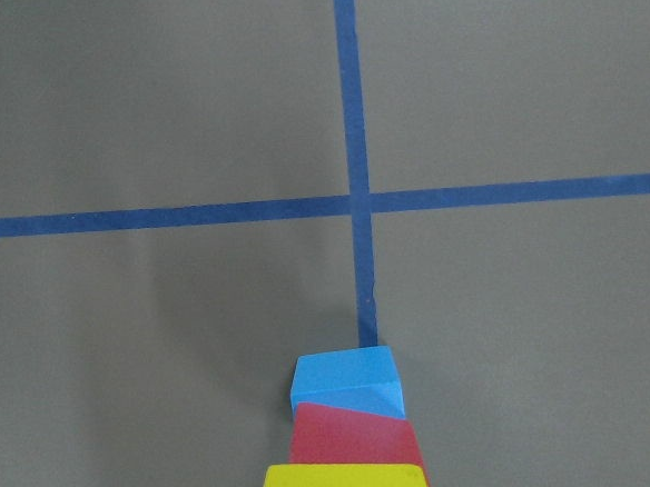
Does the camera see point x=330, y=107 from a shorter distance than the yellow block near x=345, y=485? Reply YES or NO. -> NO
